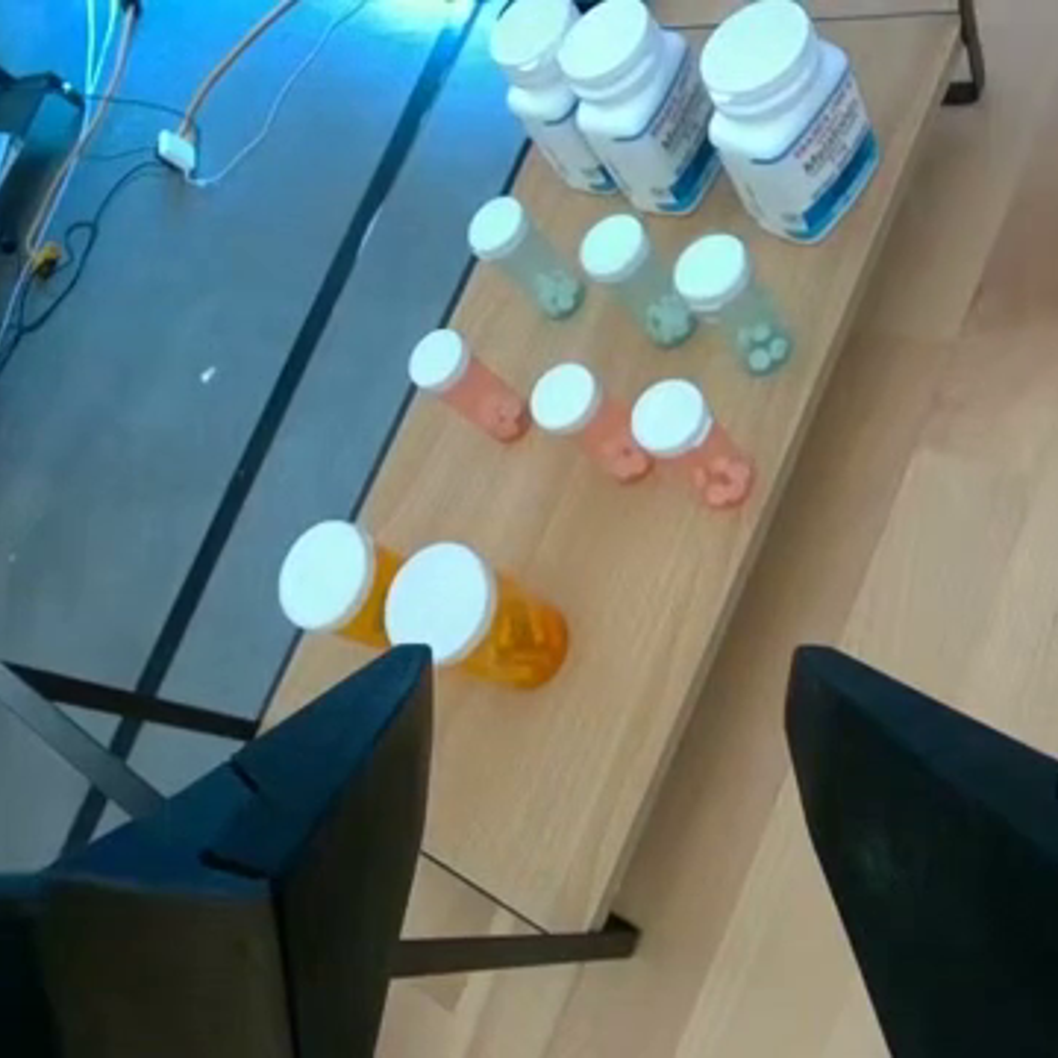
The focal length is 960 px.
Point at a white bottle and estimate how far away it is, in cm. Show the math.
Position in the image: (792, 130)
Endpoints: (721, 153), (855, 86)
Apparent size = sqrt((855 - 721)**2 + (153 - 86)**2) = 150 px
Real size ~ 5.3 cm
Distance = focal length * real size / apparent size = 960 * 5.3 / 150 = 33.9 cm
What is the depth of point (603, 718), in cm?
36.9
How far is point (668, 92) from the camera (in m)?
0.380
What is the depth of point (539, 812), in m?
0.370
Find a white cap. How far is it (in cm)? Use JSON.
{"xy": [439, 606], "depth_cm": 34.1}
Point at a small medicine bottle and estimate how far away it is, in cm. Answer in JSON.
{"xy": [615, 248], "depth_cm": 36.1}
